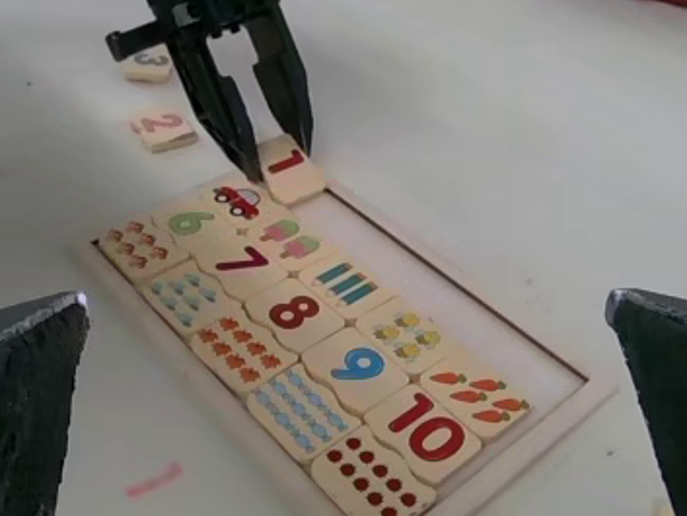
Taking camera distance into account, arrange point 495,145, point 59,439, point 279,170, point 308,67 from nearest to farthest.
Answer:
1. point 59,439
2. point 279,170
3. point 495,145
4. point 308,67

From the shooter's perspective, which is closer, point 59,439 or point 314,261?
point 59,439

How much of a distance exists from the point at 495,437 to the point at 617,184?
0.613 ft

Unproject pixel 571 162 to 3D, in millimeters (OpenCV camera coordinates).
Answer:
(120, -50, 415)

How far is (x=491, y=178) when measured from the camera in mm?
398

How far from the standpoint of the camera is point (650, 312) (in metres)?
0.096

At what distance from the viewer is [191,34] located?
1.113ft

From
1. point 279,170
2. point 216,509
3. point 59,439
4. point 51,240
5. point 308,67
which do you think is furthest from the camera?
point 308,67

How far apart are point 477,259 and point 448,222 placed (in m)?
0.027

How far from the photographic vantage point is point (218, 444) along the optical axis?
10.31 inches

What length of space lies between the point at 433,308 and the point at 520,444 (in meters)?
0.070

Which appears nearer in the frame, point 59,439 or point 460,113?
point 59,439

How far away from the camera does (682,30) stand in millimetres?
556

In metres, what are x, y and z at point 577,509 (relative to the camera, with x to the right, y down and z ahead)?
(0.077, 0.084, 0.258)

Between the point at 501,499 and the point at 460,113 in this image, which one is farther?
the point at 460,113

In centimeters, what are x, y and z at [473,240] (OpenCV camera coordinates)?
(6.0, -0.8, 35.9)

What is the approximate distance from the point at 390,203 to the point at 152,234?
0.381 ft

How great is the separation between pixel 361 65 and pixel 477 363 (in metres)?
0.244

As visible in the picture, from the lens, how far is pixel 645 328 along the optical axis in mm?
98

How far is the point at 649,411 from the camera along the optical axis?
0.098 m

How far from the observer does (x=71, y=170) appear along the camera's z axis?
1.230 ft

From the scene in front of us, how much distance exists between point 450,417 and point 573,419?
4.6cm

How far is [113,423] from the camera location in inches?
10.40
